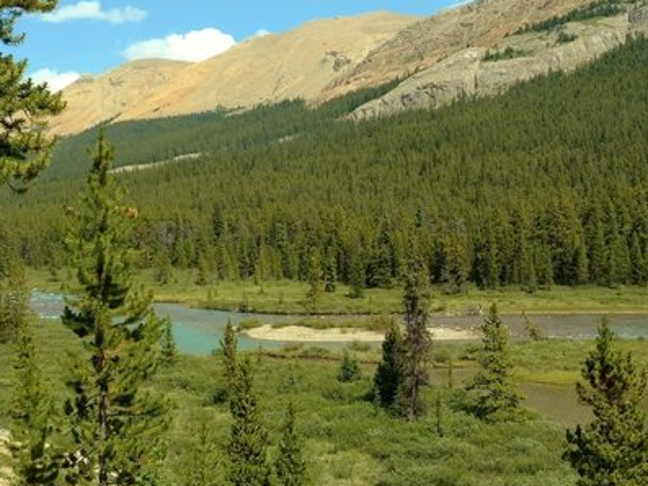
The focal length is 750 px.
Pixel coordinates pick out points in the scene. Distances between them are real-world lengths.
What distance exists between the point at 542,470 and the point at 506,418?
8931 mm

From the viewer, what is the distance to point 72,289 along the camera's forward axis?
18.8 meters

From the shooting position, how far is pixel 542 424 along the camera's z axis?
144ft

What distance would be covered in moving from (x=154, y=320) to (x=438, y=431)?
91.3ft

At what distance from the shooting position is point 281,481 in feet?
88.2

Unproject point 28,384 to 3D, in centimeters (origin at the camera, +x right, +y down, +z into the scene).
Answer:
(-666, 321, 1749)

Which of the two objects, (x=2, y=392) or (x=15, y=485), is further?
(x=2, y=392)

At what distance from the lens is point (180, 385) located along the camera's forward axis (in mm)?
58062

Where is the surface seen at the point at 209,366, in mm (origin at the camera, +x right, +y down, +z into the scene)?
(-9590, 10503, 64599)

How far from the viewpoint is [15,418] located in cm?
1816

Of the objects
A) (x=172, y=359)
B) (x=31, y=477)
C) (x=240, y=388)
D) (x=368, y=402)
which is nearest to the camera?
(x=31, y=477)

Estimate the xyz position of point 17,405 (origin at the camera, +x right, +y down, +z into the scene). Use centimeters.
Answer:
(-725, 387, 1834)

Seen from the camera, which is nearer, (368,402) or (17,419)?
(17,419)

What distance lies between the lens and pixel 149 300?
1900 centimetres

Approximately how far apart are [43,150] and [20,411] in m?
11.1

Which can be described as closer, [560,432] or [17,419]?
[17,419]

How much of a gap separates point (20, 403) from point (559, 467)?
27.1 m

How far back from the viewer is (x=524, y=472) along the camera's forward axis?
118 feet

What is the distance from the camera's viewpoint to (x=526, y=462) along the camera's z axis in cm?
3670

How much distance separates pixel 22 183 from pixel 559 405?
4836 centimetres

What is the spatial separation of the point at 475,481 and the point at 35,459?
76.0 feet

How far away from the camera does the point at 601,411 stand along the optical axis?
20676mm

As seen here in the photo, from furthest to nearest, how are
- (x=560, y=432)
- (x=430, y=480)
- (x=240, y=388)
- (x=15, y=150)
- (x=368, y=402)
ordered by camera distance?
(x=368, y=402)
(x=560, y=432)
(x=430, y=480)
(x=240, y=388)
(x=15, y=150)
